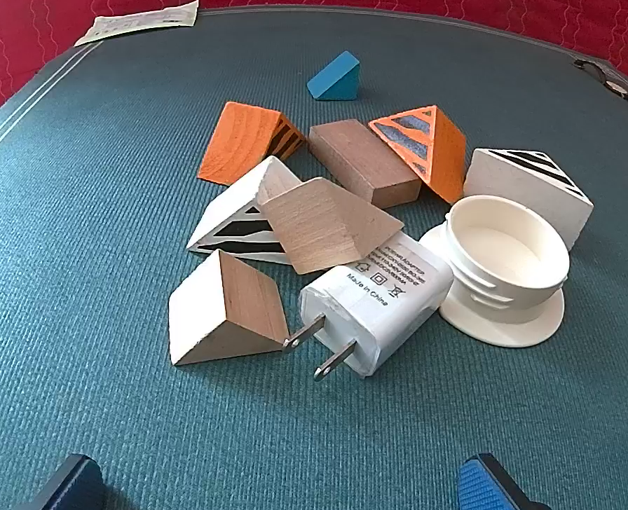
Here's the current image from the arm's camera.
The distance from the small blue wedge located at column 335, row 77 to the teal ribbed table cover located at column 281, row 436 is 0.23 metres.
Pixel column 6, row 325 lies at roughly 0.13 metres from the camera.
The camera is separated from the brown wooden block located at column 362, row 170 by 0.19 metres.
